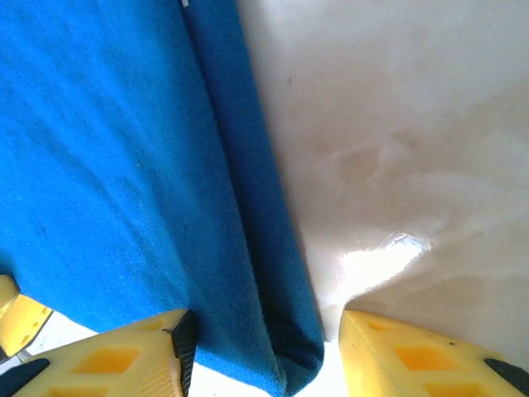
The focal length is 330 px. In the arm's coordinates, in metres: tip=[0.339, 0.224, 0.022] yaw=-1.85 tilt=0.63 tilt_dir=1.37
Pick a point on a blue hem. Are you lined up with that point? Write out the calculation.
Blue hem: at (264, 273)
Spot straight below the gripper: (266, 324)
Gap right in the image ~ -0.002 m
Gap up in the image ~ 0.016 m
Image right, in the arm's axes = (cos(yaw), sin(yaw)) = (cos(-1.85), sin(-1.85)) = (-0.276, -0.961)
Image up, in the arm's axes = (-sin(yaw), cos(yaw)) = (0.961, -0.276)
Move = gap right * image right + gap up * image up = -0.002 * (-0.276, -0.961) + 0.016 * (0.961, -0.276) = (0.016, -0.002) m
Target = tip + move = (0.339, 0.224) + (0.016, -0.002) = (0.355, 0.222) m
Distance to move = sqrt(0.016**2 + (-0.002)**2) = 0.016 m
Lined up (within 0.02 m)? 0.016 < 0.02, so yes
